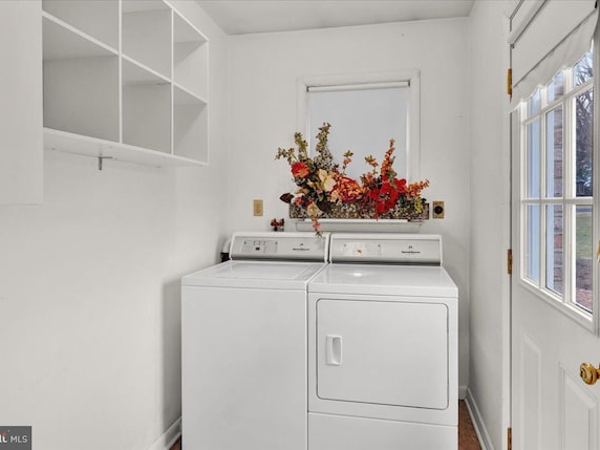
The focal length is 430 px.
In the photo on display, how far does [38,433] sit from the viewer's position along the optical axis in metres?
1.41

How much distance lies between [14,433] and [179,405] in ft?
3.79

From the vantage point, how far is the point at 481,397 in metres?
2.32

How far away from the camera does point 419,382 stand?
1.87m

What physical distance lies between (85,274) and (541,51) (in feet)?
5.74

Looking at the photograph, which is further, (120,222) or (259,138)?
(259,138)

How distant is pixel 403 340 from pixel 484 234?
780 millimetres

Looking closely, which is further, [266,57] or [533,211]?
[266,57]

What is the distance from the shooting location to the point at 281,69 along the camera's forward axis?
2.93m

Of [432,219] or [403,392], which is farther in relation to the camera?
[432,219]

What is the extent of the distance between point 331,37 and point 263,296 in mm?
1850

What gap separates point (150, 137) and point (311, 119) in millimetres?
1462

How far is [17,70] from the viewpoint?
84 centimetres

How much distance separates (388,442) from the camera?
74.7 inches

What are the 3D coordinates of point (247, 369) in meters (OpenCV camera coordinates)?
(-0.25, 0.68, 2.02)

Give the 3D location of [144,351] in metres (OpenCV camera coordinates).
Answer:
(-0.74, 0.60, 2.02)

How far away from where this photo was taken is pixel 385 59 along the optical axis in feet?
9.20

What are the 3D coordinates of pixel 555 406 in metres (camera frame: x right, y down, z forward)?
(0.76, 0.54, 1.28)

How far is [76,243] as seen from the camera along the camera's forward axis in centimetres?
157

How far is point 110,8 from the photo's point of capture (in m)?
1.35

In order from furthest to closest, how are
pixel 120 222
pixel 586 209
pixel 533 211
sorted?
pixel 120 222 > pixel 533 211 > pixel 586 209

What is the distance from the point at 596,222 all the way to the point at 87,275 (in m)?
1.65

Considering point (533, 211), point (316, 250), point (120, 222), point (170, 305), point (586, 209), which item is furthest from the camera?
point (316, 250)
